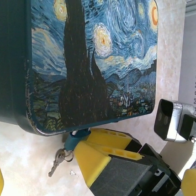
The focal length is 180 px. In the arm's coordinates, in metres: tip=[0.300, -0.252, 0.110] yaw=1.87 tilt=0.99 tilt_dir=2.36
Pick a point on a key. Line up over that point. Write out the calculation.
Key: at (56, 163)
Where the gripper would land: (0, 147)
Gap right in the picture ≈ 0.059 m
Gap up in the picture ≈ -0.030 m
Picture right, in the arm's axes = (cos(yaw), sin(yaw)) = (cos(1.87), sin(1.87)) = (-0.295, 0.956)
Picture up, in the arm's axes = (-sin(yaw), cos(yaw)) = (-0.956, -0.295)
Move = gap right × picture right + gap up × picture up = 0.059 × (-0.295, 0.956) + (-0.030) × (-0.956, -0.295) = (0.011, 0.065) m
Goal = tip + move = (0.300, -0.252) + (0.011, 0.065) = (0.311, -0.187) m
Length of the move = √(0.011² + 0.065²) = 0.066 m
Lined up to begin with (within 0.02 m)? 0.066 ≥ 0.02, so no
